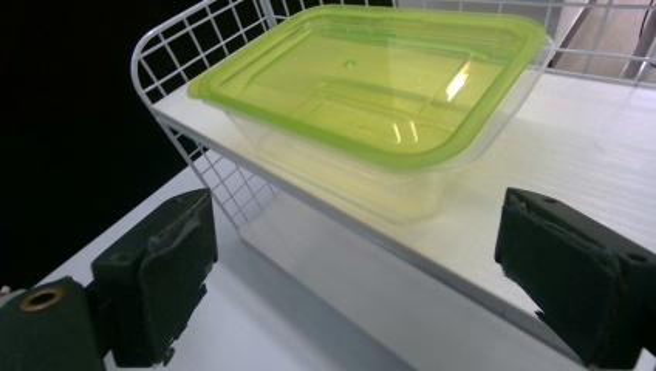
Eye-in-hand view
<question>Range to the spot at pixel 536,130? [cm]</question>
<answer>17.1</answer>
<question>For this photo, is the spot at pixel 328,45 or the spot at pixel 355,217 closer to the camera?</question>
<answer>spot at pixel 355,217</answer>
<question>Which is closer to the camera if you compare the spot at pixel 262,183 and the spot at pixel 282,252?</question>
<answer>spot at pixel 282,252</answer>
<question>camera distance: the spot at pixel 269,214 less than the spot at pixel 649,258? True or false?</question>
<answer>False.</answer>
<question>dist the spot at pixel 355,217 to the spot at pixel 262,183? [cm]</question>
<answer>34.4</answer>
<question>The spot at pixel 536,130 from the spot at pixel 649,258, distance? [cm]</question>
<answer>12.8</answer>
